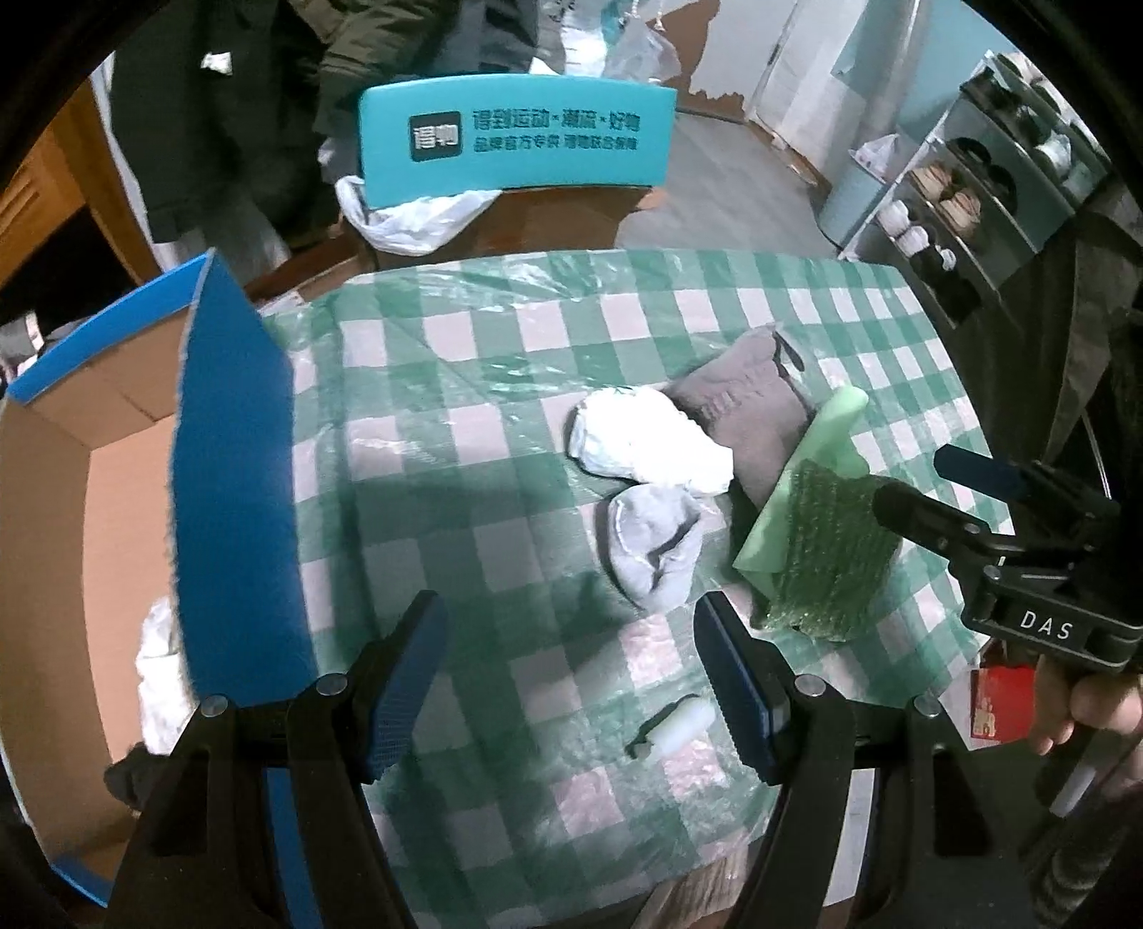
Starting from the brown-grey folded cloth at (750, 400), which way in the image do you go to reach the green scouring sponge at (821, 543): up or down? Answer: Down
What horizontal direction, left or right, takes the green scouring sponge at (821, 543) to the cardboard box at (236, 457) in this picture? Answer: Left
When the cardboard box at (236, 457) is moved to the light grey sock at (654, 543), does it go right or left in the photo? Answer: Right
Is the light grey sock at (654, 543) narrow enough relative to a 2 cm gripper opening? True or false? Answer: False
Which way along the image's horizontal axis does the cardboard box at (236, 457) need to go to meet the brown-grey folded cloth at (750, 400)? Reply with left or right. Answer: Right
